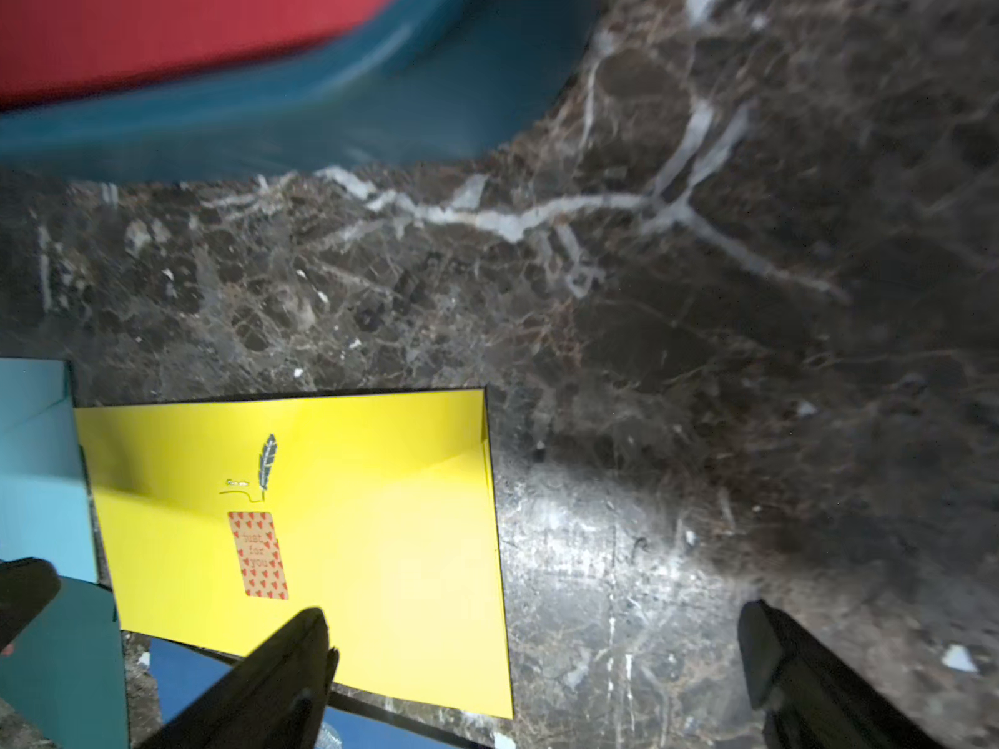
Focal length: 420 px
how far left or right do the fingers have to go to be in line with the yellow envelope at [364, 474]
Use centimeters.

left: 6.4 centimeters

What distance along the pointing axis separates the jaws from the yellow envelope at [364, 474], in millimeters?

63 millimeters

